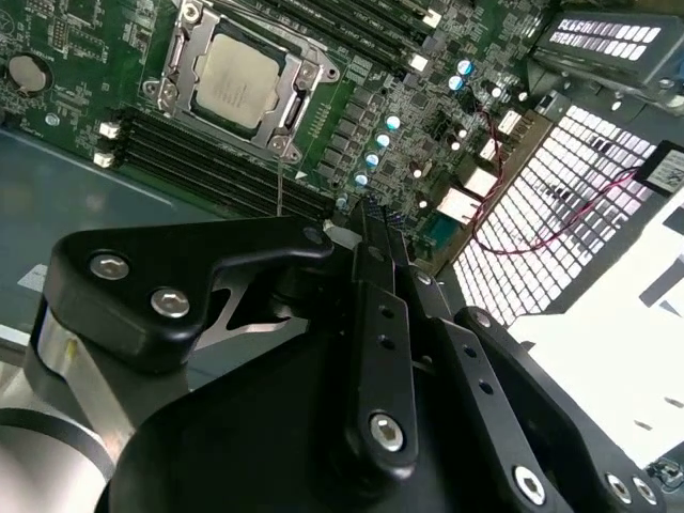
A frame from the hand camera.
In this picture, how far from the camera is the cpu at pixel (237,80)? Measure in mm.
242
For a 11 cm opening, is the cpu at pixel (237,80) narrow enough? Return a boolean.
true
